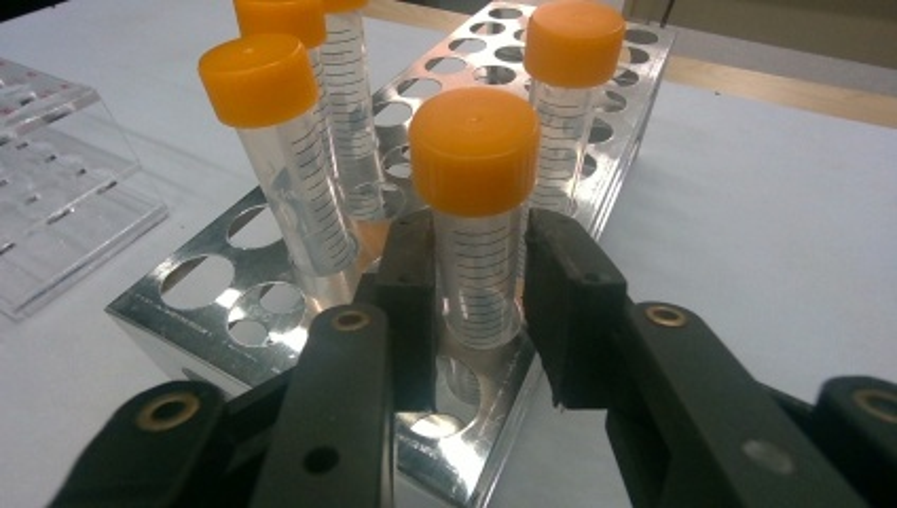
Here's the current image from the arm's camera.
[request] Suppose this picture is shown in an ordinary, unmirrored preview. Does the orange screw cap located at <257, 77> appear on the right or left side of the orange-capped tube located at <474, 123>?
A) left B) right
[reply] A)
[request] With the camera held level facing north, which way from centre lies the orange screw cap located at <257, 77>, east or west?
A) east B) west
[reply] B)
